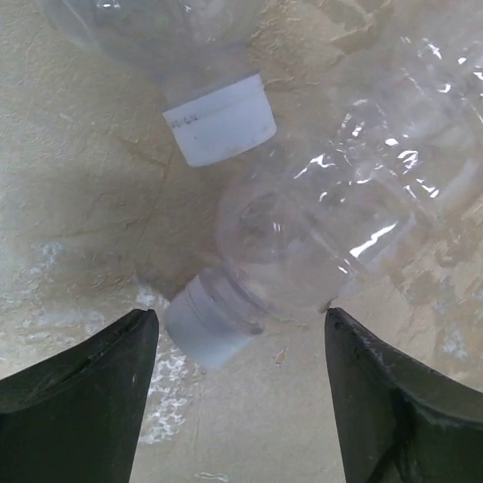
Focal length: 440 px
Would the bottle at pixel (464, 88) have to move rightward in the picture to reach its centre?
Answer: no
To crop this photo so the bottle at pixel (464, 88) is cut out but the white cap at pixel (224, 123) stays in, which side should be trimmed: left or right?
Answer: right
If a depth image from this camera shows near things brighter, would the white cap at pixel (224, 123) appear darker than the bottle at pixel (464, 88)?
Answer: no
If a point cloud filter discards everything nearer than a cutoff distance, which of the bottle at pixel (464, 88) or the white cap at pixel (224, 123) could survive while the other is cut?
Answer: the bottle
